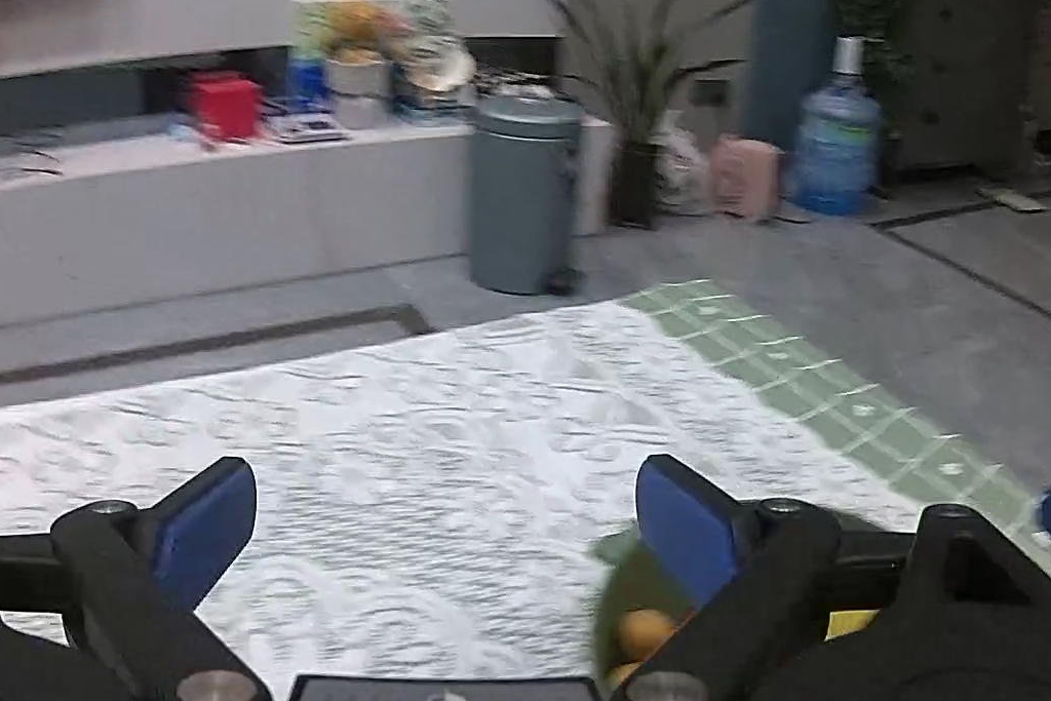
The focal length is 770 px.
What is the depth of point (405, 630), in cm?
38.0
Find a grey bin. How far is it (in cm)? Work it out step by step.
Pixel: (522, 149)
Edge pixels: (515, 294), (529, 98)
Size in pixels = √((529 - 515)² + (294 - 98)²) = 196 px
True size ≈ 43.2 cm
Depth = focal length × true size / size in pixels = 770 × 43.2 / 196 = 169.7 cm
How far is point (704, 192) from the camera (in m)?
2.157
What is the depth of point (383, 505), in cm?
47.1
